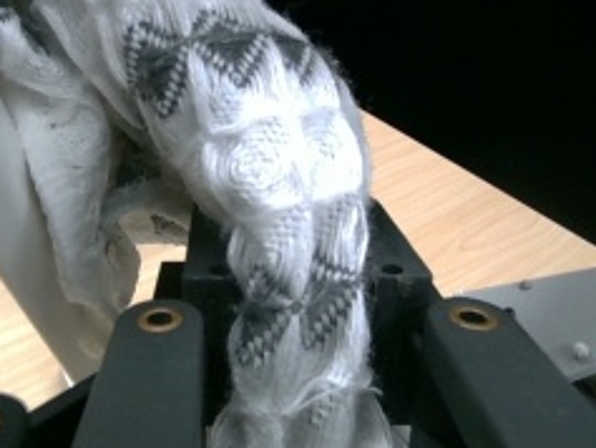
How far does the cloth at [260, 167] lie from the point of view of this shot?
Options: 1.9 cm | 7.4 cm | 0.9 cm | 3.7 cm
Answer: 7.4 cm
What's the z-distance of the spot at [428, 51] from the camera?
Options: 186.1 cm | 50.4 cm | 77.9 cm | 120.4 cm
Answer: 120.4 cm
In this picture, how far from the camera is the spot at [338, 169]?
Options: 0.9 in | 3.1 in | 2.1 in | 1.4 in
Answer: 3.1 in
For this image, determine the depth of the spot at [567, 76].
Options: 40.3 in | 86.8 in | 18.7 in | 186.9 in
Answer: 40.3 in
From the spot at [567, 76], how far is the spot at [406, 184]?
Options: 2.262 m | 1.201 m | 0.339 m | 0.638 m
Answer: 0.638 m
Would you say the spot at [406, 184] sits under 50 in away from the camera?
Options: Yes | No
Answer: Yes
